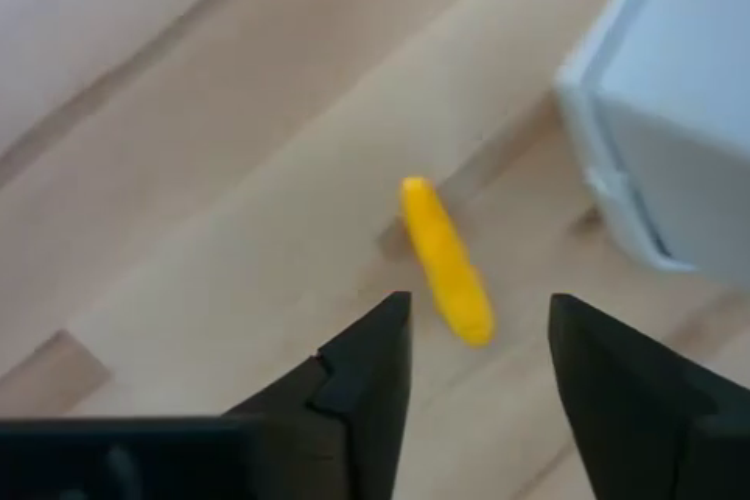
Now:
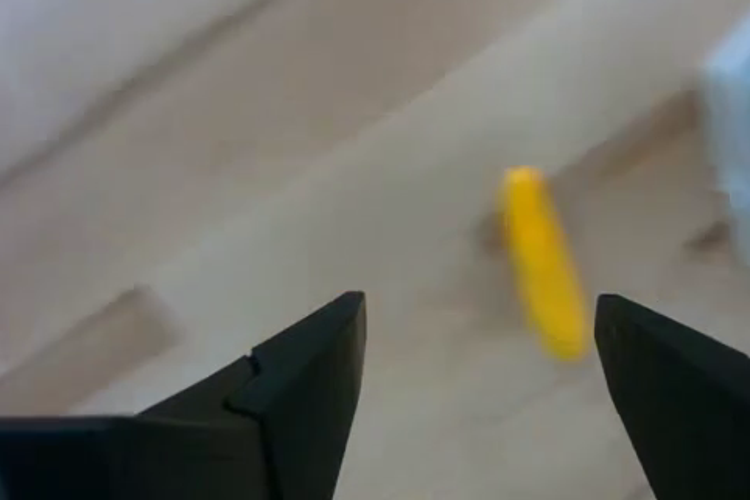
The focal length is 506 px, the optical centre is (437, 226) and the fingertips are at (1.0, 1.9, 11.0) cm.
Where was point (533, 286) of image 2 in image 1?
[437, 281]
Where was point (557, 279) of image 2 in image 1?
[460, 273]
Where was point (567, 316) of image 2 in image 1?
[472, 305]
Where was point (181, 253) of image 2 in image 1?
[101, 292]
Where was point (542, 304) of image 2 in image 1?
[447, 296]
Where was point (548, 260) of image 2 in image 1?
[449, 258]
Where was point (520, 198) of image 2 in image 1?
[415, 205]
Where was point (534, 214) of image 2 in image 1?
[429, 218]
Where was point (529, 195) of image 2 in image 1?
[423, 201]
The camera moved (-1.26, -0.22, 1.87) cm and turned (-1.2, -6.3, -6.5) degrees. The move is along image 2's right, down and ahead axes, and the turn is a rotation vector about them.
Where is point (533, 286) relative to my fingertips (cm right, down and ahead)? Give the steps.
Same point in image 1: (437, 281)
Lens distortion: small
Without the rotation = (437, 281) rotated by (1.2, 6.3, 6.5) degrees = (487, 273)
Shift in x = 487 - 533 = -46 px
Pixels from centre = 487 - 437 = 50 px
Depth = (focal length × move right - pixels from centre × move ahead) / shift = (506 × (-1.26) - 50 × 1.87) / (-46) = (-637.56 - 93.5) / (-46) = -731.06 / (-46) = 15.9 cm
Right of the camera = (x - centre x) × depth / focal length = (533 - 437) × 15.9 / 506 = 3.0 cm
Down from the camera = (y - centre y) × depth / focal length = (286 - 226) × 15.9 / 506 = 1.9 cm
Offset = (right, down, depth) - fingertips = (3.0, 1.9, 15.9) - (1.0, 1.9, 11.0) = (2.0, 0.0, 4.9) cm
Would closing now pinch that exact spot? no
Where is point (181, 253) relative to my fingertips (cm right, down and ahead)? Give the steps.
Same point in image 1: (101, 292)
Lens distortion: small
Without the rotation = (101, 292) rotated by (1.2, 6.3, 6.5) degrees = (172, 245)
Shift in x = 172 - 181 = -9 px, too small to triangulate
Depth ≈ 16.1 cm
Right of the camera = (x - centre x) × depth / focal length = (181 - 437) × 16.1 / 506 = -8.1 cm
Down from the camera = (y - centre y) × depth / focal length = (253 - 226) × 16.1 / 506 = 0.9 cm
Offset = (right, down, depth) - fingertips = (-8.1, 0.9, 16.1) - (1.0, 1.9, 11.0) = (-9.1, -1.0, 5.1) cm
Would closing now pinch that exact spot? no
